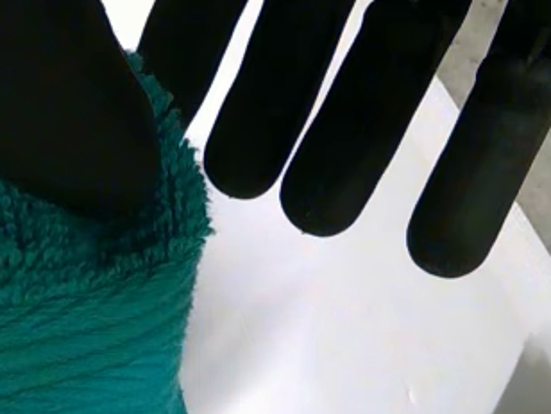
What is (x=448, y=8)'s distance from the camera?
134mm

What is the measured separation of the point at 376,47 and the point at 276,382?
0.445ft

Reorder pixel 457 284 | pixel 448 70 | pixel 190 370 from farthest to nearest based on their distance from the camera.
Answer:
1. pixel 448 70
2. pixel 457 284
3. pixel 190 370

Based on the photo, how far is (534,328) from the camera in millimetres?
471

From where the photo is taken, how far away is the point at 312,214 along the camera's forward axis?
0.14 metres

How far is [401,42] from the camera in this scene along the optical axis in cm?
13.2

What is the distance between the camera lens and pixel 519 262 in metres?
0.53

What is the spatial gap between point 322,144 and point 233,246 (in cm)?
12.6

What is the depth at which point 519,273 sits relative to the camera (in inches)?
20.25

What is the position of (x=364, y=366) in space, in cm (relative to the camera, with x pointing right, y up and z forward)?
(3.5, -6.4, 28.2)

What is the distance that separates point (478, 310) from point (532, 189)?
247 mm

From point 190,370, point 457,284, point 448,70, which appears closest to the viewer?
point 190,370

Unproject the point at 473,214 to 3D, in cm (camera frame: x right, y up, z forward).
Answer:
(3.5, -0.1, 12.7)

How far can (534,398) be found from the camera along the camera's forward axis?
1.329 feet

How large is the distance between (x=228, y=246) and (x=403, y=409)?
0.10 metres

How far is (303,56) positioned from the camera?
13.5 cm

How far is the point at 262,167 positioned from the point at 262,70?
18 millimetres

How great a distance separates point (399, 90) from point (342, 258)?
7.34 inches

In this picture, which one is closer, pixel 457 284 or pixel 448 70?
pixel 457 284

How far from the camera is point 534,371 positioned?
429mm

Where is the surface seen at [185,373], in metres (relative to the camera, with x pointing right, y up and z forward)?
(-0.027, -0.049, 0.204)
